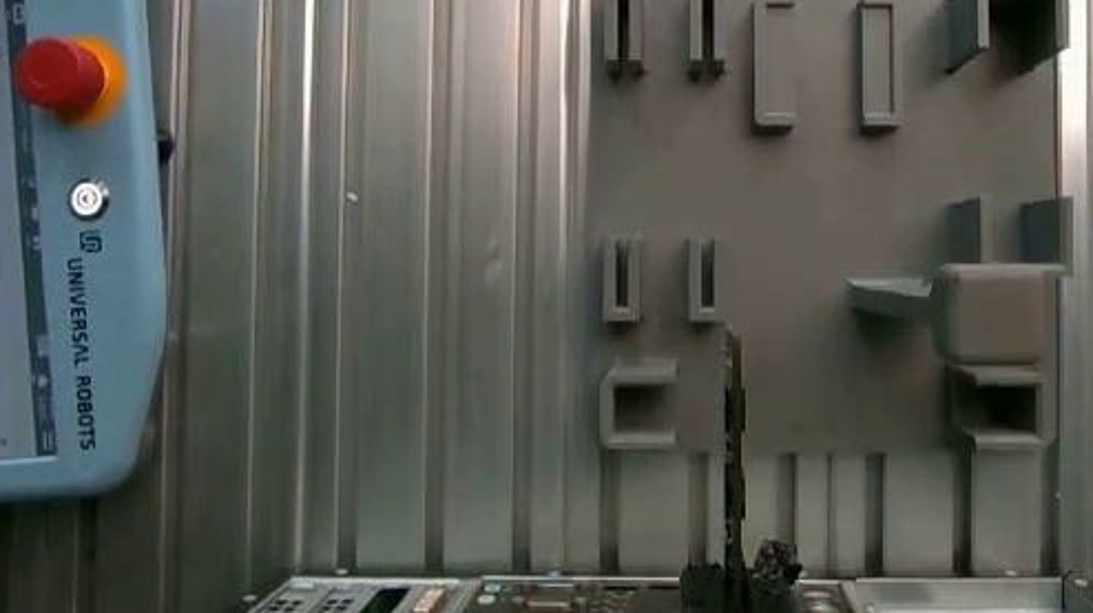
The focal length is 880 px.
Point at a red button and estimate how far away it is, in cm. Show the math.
Location: (56, 71)
Opposite edges: (51, 110), (68, 41)
Apparent span = sqrt((68 - 51)^2 + (110 - 41)^2) = 71 px
True span: about 2.8 cm
Depth = focal length * true span / apparent span = 880 * 2.8 / 71 = 34.7 cm
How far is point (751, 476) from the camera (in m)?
0.392
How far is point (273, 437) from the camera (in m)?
0.395
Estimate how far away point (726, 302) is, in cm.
36.9
